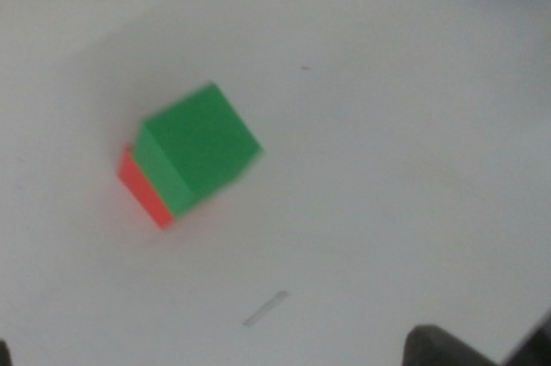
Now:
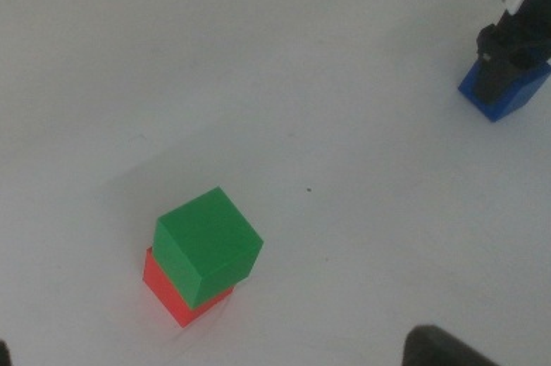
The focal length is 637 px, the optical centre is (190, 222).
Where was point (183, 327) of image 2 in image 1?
[163, 228]
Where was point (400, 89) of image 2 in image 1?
out of view
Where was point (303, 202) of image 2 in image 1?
[296, 81]
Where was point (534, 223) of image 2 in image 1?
[541, 109]
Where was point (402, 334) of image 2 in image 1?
[394, 234]
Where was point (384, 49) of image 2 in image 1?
out of view
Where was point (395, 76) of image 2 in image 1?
out of view
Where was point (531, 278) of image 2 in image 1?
[531, 171]
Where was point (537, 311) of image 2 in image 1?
[533, 208]
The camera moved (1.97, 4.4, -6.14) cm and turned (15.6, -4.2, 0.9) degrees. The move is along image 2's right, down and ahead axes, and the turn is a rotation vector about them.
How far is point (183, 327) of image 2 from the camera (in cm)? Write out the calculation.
Same point in image 1: (163, 228)
Lens distortion: small
With the camera's turn undone = (163, 228) rotated by (-15.6, 4.2, -0.9) degrees = (211, 406)
Disparity in y = 406 - 327 = 79 px
Pixels from centre = 406 - 222 = 184 px
Depth = (focal length * move down - pixels from centre * move ahead) / disparity = (637 * 4.4 - 184 * (-6.14)) / 79 = (2802.8 - (-1129.76)) / 79 = 3932.56 / 79 = 49.8 cm
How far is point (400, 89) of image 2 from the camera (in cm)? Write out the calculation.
Same point in image 1: out of view, so can't triangulate
Depth by eye ~ 65.7 cm
